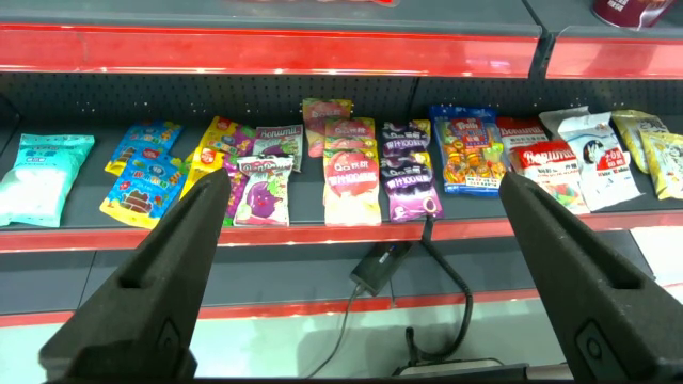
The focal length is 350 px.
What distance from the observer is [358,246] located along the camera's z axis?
3.585 ft

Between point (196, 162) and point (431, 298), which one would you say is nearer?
point (196, 162)

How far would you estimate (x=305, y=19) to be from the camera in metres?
0.33

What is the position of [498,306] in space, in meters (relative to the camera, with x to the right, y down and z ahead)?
(0.508, 0.337, 1.128)

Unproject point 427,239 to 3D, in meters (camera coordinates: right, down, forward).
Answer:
(0.183, 0.080, 0.747)

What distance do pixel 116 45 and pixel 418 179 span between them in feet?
1.87

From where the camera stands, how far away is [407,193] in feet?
2.37

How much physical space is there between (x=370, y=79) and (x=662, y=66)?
1.618 ft

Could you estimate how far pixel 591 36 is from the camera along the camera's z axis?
36.2 centimetres

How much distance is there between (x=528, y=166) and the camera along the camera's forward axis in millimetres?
763

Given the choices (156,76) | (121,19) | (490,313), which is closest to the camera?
(121,19)

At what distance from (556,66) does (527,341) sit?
0.99 m

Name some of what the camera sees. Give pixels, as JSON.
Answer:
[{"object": "cable", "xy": [455, 280]}]

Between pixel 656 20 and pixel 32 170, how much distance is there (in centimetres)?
99.2

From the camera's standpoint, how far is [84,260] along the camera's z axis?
1.05m

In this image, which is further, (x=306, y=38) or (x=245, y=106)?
(x=245, y=106)

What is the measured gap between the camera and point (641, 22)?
0.37 meters

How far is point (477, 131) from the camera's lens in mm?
799
